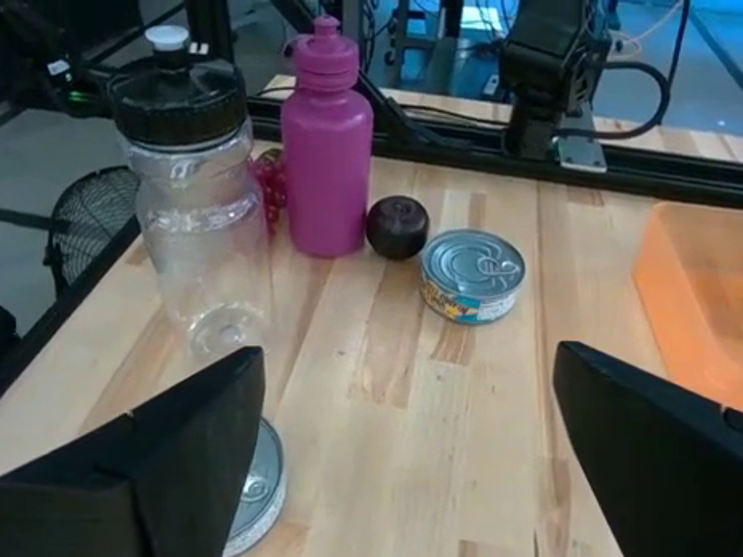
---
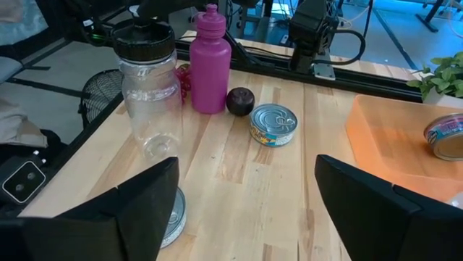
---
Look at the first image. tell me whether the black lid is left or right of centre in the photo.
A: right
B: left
B
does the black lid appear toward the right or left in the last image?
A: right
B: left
B
